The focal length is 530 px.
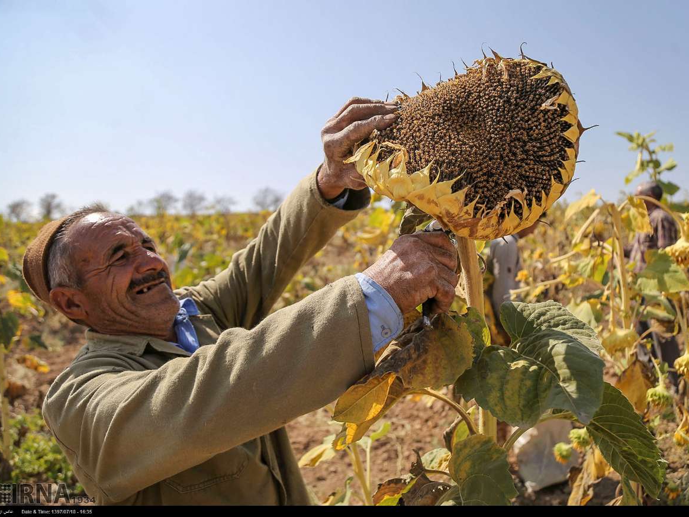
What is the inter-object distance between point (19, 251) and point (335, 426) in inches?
521

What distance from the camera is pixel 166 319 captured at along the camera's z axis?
2253 mm

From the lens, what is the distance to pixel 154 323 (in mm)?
2254

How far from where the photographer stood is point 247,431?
1.27 meters

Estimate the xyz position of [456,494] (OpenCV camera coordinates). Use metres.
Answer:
(0.29, 0.60, 1.35)

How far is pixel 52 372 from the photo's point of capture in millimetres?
7330

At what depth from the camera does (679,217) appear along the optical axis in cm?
257

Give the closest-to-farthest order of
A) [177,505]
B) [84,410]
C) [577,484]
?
1. [84,410]
2. [177,505]
3. [577,484]

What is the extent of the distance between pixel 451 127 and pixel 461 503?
911 mm

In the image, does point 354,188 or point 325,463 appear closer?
point 354,188

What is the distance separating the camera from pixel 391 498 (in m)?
1.84

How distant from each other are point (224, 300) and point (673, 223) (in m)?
4.22

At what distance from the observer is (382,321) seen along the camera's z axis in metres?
1.25

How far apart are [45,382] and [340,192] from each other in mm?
6458

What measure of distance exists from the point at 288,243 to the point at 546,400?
149 cm

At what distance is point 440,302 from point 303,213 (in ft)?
3.49

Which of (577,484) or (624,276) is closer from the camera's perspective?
(624,276)

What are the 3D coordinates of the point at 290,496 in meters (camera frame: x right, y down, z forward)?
(-0.24, 1.06, 2.37)

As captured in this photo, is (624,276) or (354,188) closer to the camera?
(354,188)

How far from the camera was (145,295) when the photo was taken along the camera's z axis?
2.25 metres

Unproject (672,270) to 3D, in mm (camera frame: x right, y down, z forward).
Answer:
(1553, 56, 2488)

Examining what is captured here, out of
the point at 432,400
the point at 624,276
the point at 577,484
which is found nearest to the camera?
the point at 624,276

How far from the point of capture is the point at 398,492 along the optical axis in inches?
70.6
